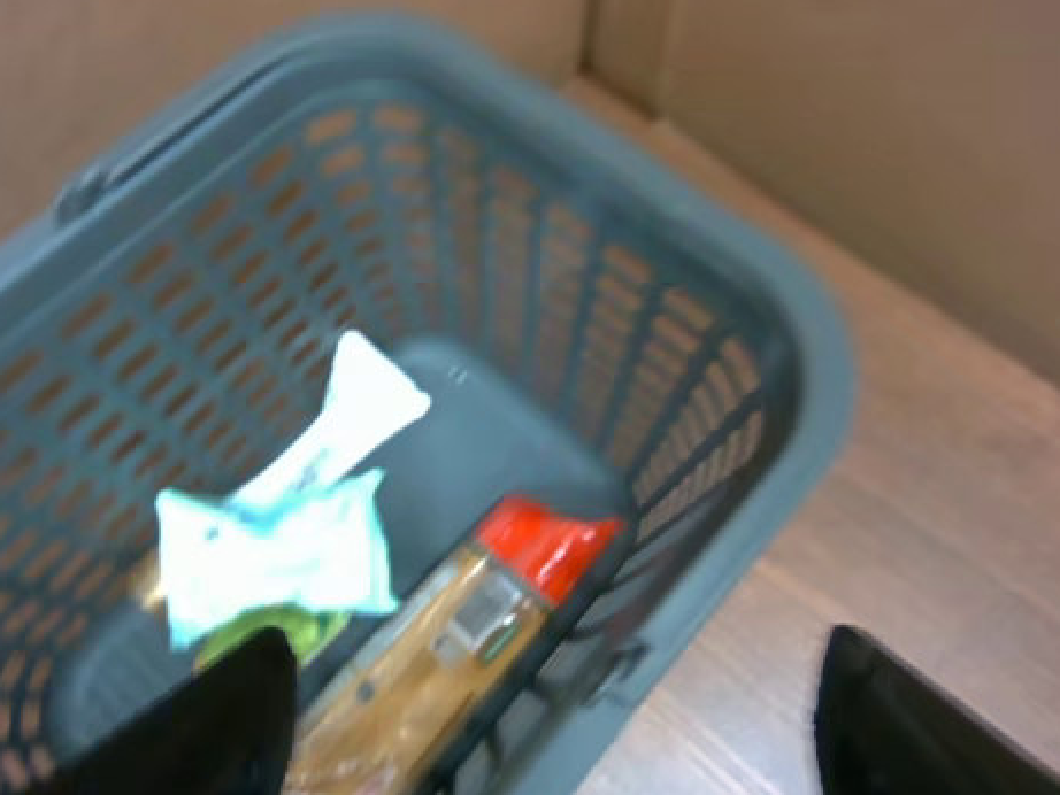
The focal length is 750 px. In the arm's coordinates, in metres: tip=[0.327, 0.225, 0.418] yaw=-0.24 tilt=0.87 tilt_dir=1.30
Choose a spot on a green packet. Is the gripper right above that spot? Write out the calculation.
Green packet: pixel (313, 628)
Spot straight below the gripper: (517, 717)
Gap right in the image: about -0.121 m
Gap up in the image: about 0.048 m
Image right, in the arm's axes = (cos(yaw), sin(yaw)) = (cos(-0.24), sin(-0.24)) = (0.971, -0.238)
Image up, in the arm's axes = (-sin(yaw), cos(yaw)) = (0.238, 0.971)
Move = gap right * image right + gap up * image up = -0.121 * (0.971, -0.238) + 0.048 * (0.238, 0.971) = (-0.106, 0.075) m
Goal = tip + move = (0.327, 0.225) + (-0.106, 0.075) = (0.221, 0.300) m
Distance to move = sqrt((-0.106)^2 + 0.075^2) = 0.130 m
Lined up (within 0.02 m)? 0.130 >= 0.02, so no
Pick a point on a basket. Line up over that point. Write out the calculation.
Basket: pixel (369, 187)
Spot straight below the gripper: (517, 717)
Gap right in the image: about -0.086 m
Gap up in the image: about 0.259 m
Image right, in the arm's axes = (cos(yaw), sin(yaw)) = (cos(-0.24), sin(-0.24)) = (0.971, -0.238)
Image up, in the arm's axes = (-sin(yaw), cos(yaw)) = (0.238, 0.971)
Move = gap right * image right + gap up * image up = -0.086 * (0.971, -0.238) + 0.259 * (0.238, 0.971) = (-0.022, 0.272) m
Goal = tip + move = (0.327, 0.225) + (-0.022, 0.272) = (0.305, 0.497) m
Distance to move = sqrt((-0.022)^2 + 0.272^2) = 0.273 m
Lined up before the move (within 0.02 m)? 0.273 >= 0.02, so no
